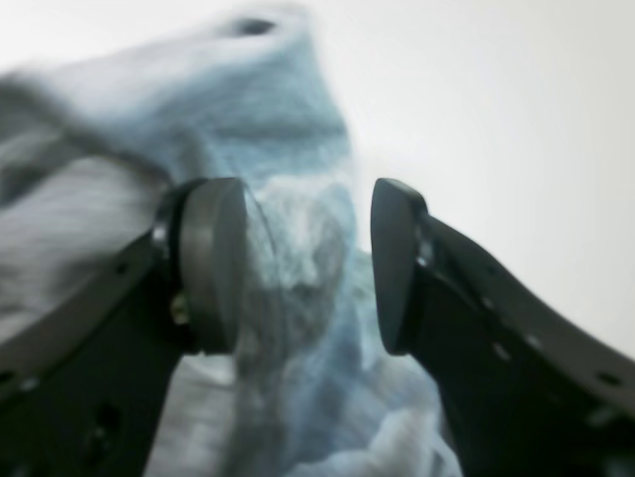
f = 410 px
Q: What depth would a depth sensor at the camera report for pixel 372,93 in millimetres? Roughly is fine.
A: 174 mm
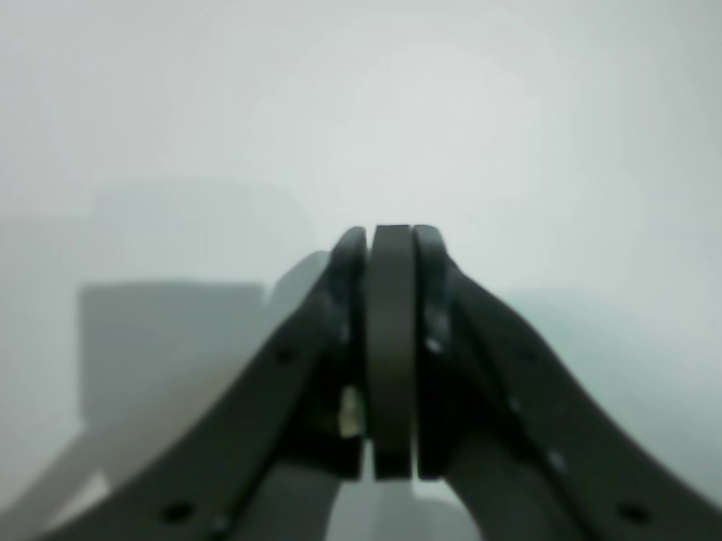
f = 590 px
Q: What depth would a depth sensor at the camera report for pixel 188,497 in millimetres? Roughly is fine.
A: 62 mm
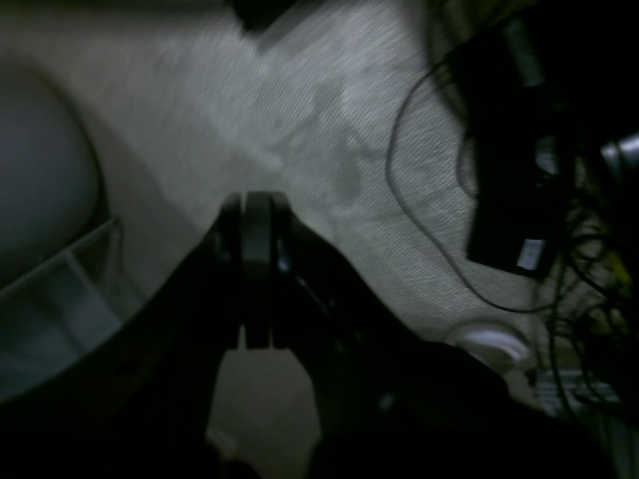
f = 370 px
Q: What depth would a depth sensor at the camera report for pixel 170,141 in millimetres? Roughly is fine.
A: 365 mm
